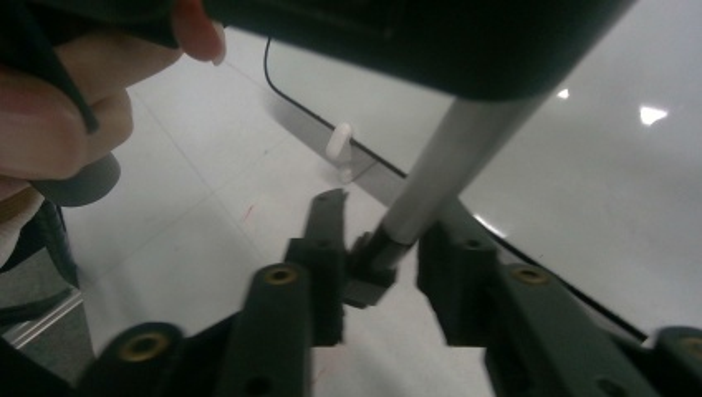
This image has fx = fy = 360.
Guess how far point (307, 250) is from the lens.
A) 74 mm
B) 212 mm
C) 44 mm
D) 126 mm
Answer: A
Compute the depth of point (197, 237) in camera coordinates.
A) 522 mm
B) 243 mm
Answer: B
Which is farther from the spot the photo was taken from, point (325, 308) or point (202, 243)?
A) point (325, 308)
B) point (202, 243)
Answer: B
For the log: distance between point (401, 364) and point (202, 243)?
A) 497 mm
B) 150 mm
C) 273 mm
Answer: B
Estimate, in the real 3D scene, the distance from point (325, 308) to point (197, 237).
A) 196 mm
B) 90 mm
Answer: A
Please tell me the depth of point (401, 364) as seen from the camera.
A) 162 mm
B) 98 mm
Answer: A
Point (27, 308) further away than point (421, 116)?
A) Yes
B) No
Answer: A
